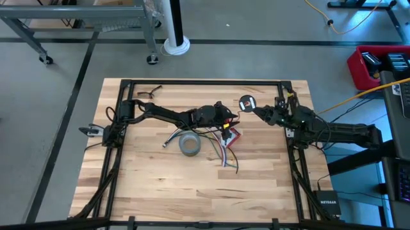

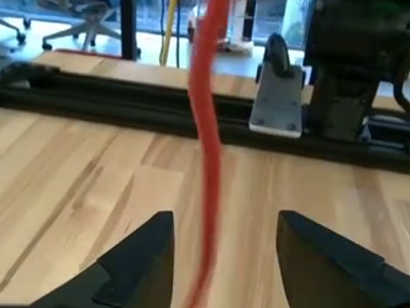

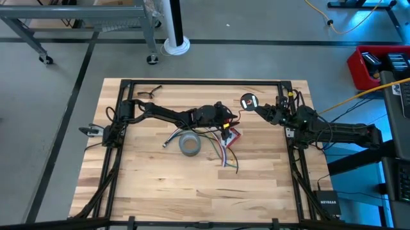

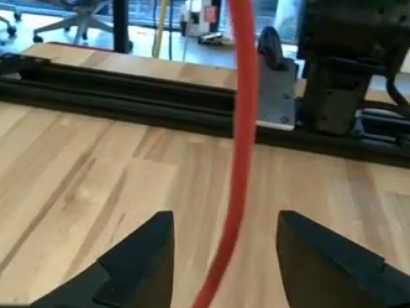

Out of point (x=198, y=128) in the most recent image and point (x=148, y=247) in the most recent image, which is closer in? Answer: point (x=148, y=247) in the most recent image
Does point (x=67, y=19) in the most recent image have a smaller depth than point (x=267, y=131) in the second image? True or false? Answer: false
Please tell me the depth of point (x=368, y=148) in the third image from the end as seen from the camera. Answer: 0.386 meters
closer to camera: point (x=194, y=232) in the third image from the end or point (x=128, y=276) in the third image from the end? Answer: point (x=128, y=276) in the third image from the end
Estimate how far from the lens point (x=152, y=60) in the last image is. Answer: 0.561 meters
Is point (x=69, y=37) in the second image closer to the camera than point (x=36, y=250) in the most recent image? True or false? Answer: false
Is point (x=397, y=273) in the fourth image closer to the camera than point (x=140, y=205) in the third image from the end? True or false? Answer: true
